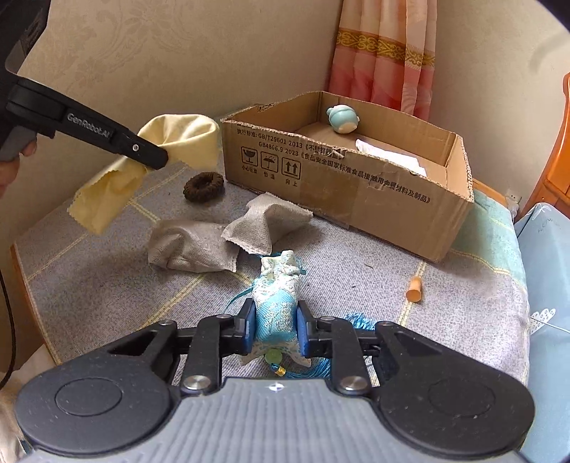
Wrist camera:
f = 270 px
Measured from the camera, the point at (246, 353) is 0.098 metres away.
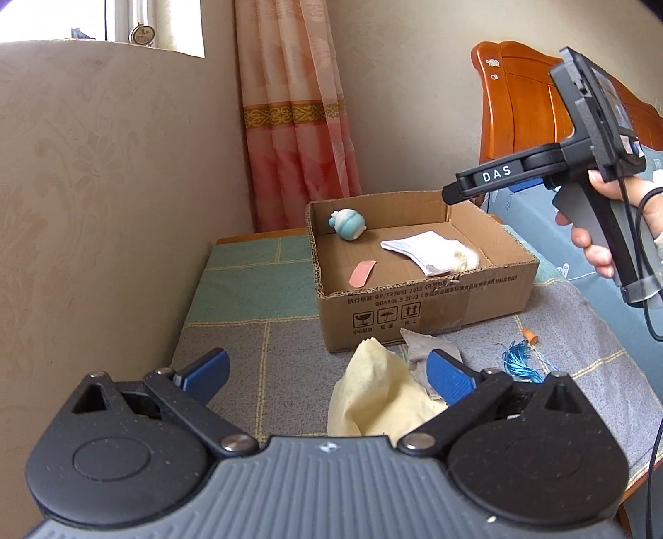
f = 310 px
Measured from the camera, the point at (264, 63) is 0.686 metres away.
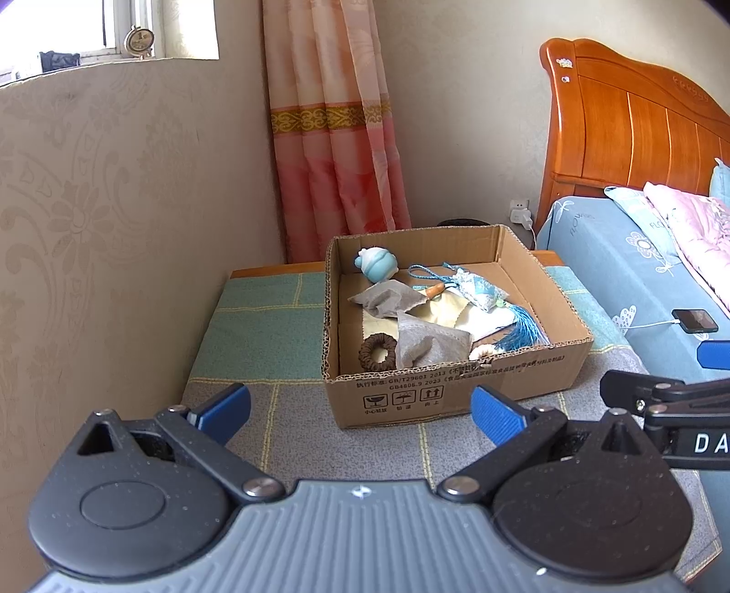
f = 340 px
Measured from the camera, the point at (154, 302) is 0.326 metres away.
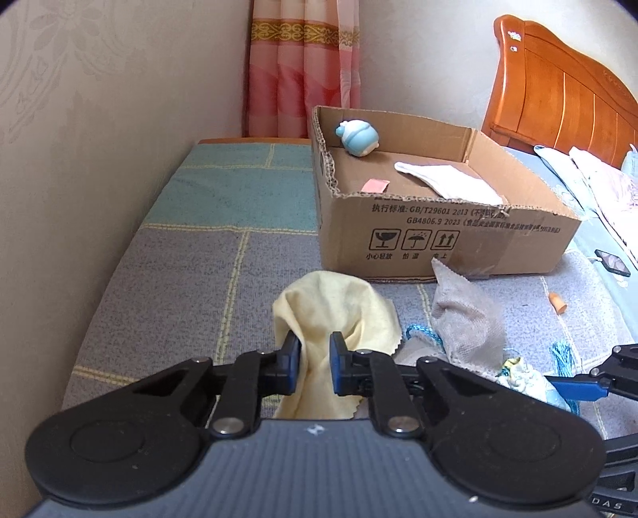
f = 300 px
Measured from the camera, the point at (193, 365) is 0.086 metres away.
